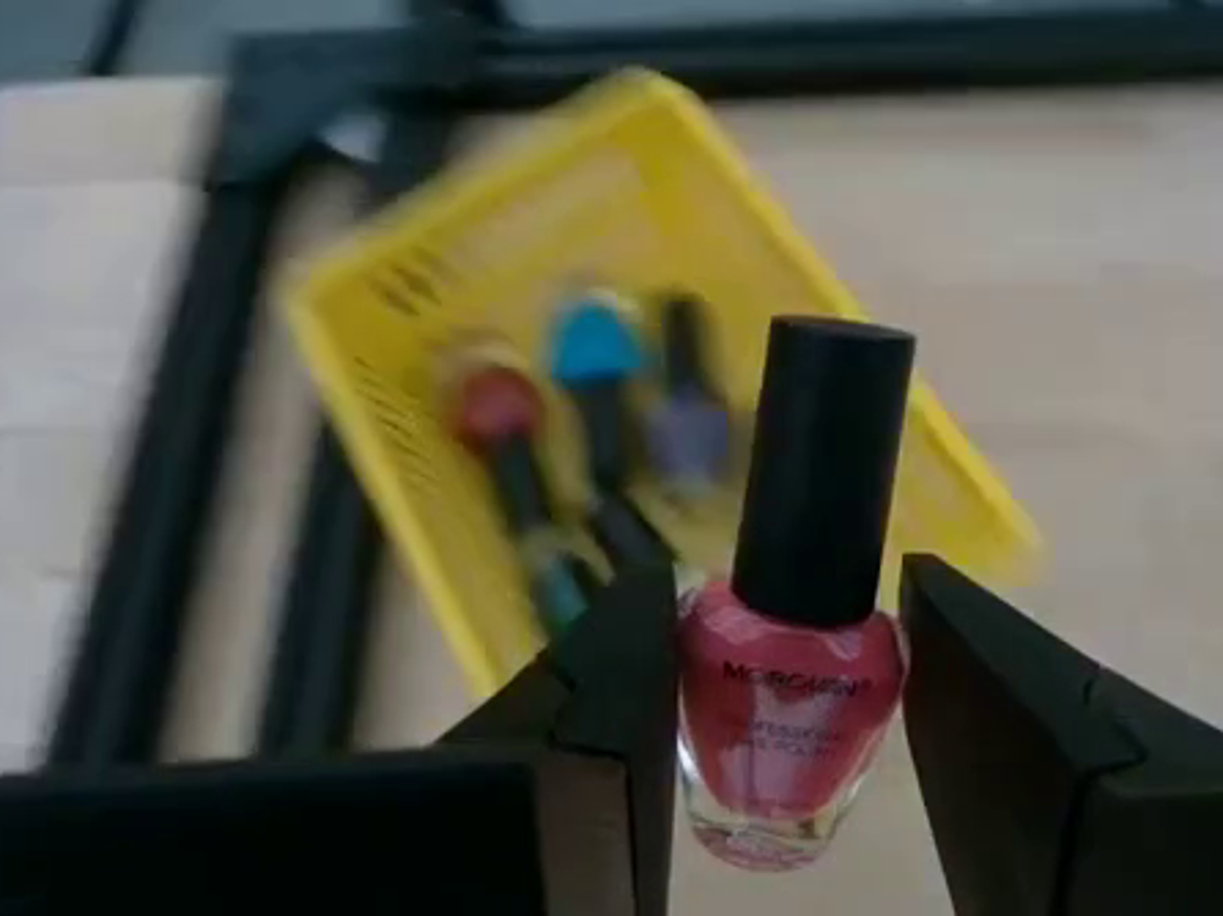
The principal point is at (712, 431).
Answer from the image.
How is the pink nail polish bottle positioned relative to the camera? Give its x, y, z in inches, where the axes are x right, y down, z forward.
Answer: (0.3, 0.8, 3.2)
